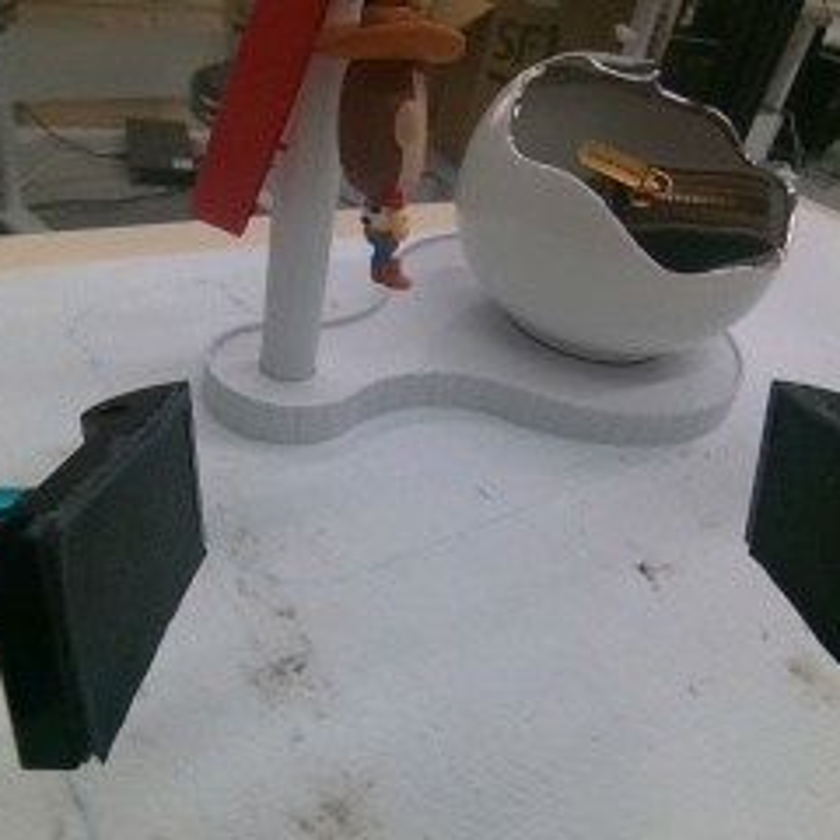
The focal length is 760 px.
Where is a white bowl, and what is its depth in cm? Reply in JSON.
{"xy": [617, 299], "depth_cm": 28.1}
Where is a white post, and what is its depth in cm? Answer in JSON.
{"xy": [309, 173], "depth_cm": 23.0}
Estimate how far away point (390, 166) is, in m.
0.196
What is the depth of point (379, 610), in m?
0.209
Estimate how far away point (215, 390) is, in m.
0.263
